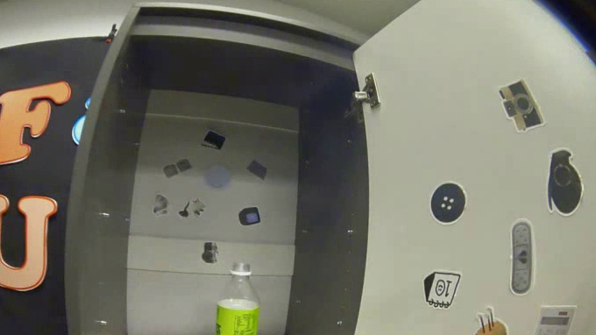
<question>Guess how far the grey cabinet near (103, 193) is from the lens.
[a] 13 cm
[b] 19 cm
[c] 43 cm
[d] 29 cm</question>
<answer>d</answer>
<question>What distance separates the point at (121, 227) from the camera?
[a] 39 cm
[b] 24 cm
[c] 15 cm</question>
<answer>a</answer>
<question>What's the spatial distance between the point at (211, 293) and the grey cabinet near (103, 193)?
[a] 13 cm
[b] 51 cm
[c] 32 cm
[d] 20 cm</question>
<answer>c</answer>
